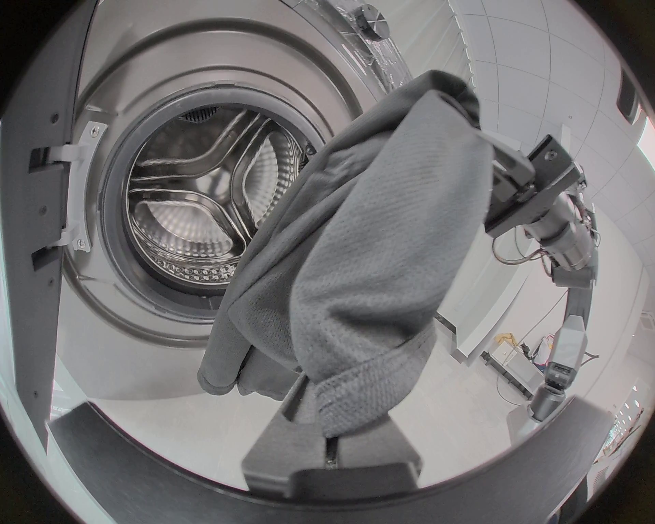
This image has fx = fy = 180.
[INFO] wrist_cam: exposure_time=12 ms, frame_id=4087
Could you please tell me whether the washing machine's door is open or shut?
The washing machine's door is open.
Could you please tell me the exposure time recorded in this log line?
The recorded exposure time is 12 ms.
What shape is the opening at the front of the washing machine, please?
The opening is round.
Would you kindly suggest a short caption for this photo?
Robot grippers holding a grey garment by a washer
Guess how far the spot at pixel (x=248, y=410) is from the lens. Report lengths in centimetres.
36.3 cm
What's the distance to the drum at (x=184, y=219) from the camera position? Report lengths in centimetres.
37.0 cm
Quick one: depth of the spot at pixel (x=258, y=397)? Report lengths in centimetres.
41.3 cm
